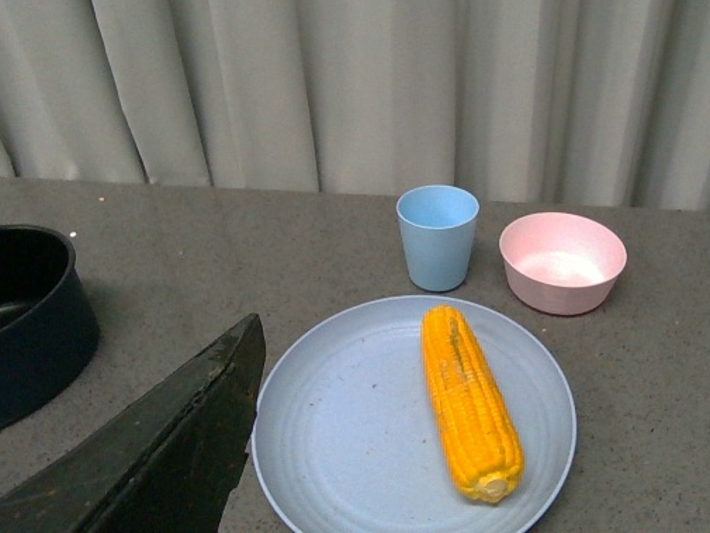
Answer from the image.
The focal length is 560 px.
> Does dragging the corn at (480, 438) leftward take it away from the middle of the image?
no
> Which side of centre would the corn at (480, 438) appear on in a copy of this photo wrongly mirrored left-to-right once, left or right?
left
